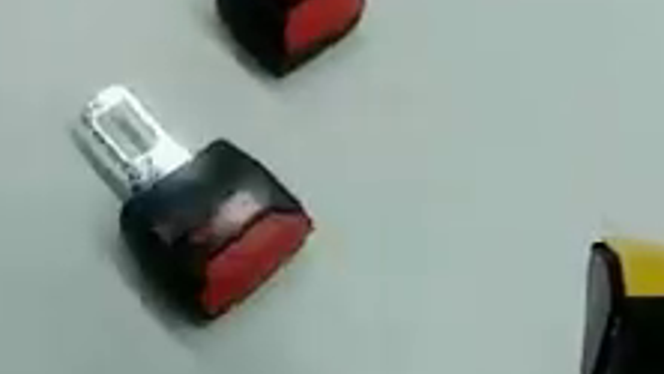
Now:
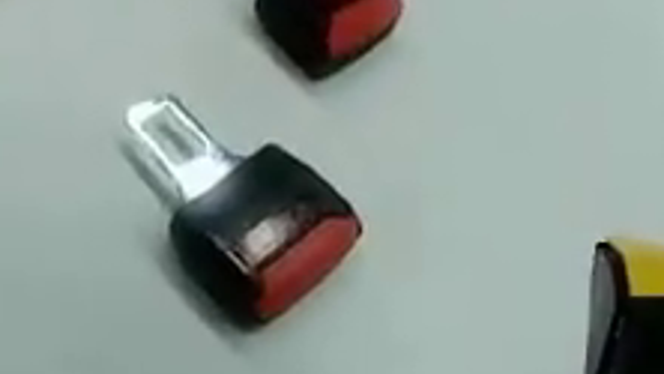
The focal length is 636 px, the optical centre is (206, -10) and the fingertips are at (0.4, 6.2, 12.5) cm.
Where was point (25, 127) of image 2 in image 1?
out of view
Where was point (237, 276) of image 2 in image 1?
[185, 271]
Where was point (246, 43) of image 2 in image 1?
[206, 39]
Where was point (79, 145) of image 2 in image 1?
[38, 139]
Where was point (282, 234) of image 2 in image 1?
[229, 230]
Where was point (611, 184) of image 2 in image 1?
[584, 179]
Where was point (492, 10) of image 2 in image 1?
[461, 3]
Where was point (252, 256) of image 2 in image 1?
[199, 251]
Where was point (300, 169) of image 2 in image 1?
[249, 164]
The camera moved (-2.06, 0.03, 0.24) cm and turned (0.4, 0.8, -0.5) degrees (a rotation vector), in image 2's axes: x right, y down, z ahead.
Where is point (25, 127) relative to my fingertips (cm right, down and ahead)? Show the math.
Match in image 1: out of view, so can't triangulate
Depth by eye ≈ 23.7 cm
Right of the camera ≈ -7.1 cm
Down from the camera ≈ 5.4 cm
From the fingertips = (right, down, depth) − fingertips = (-7.1, 5.4, 23.7) − (0.4, 6.2, 12.5) = (-7.5, -0.8, 11.2) cm
Between the fingers? no
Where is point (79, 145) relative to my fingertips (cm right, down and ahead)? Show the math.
Match in image 1: (38, 139)
Lens distortion: small
Without the rotation = (38, 139) rotated by (-0.4, -0.8, 0.5) degrees = (27, 143)
Disparity in x = 27 − 79 = -52 px
Pixels from centre = 27 − 206 = -179 px
Depth = (focal length × move right − pixels from centre × move ahead) / disparity = (636 × (-2.06) − (-179) × 0.24) / (-52) = (-1310.16 − (-42.96)) / (-52) = -1267.2 / (-52) = 24.4 cm
Right of the camera ≈ -5.0 cm
Down from the camera ≈ 6.2 cm
From the fingertips = (right, down, depth) − fingertips = (-5.0, 6.2, 24.4) − (0.4, 6.2, 12.5) = (-5.4, 0.0, 11.9) cm
Between the fingers? no
